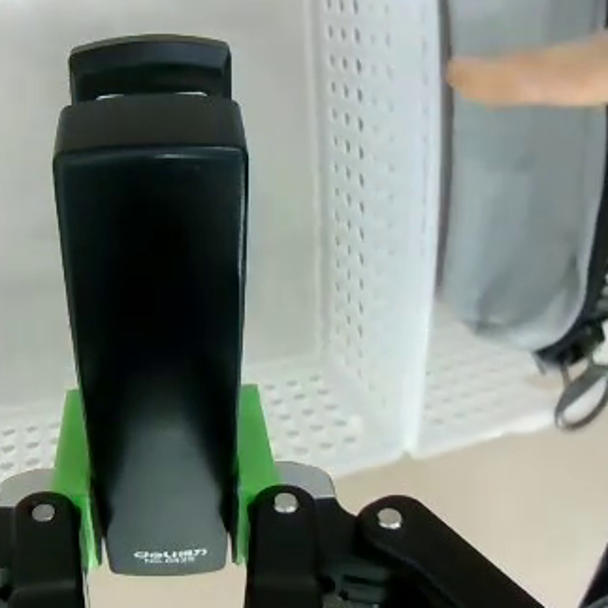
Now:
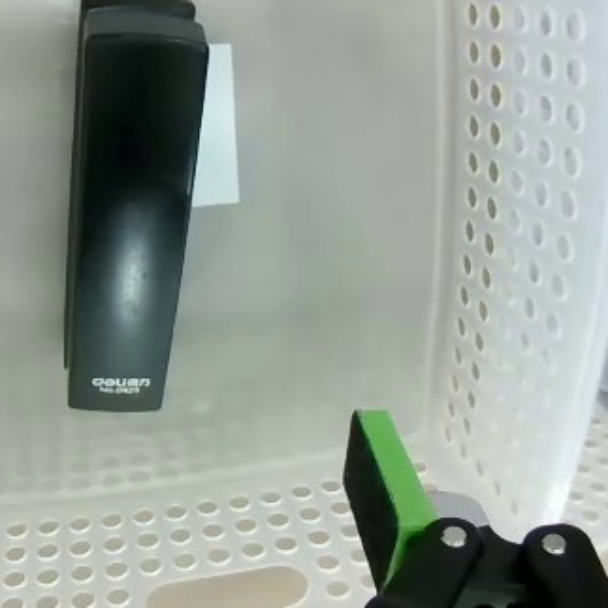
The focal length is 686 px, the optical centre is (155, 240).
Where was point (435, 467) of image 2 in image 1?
[332, 378]
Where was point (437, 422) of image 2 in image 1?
[332, 343]
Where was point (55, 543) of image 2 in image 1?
[38, 440]
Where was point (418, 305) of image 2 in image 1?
[308, 250]
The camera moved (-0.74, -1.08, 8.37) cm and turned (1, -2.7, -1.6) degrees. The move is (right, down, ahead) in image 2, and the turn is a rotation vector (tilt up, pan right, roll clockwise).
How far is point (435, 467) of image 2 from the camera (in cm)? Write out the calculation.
In image 1: (332, 378)
Lens distortion: too large to triangulate
Estimated depth ≈ 24.3 cm
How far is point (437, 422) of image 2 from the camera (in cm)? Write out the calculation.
In image 1: (332, 343)
Lens distortion: too large to triangulate
Estimated depth ≈ 24.8 cm
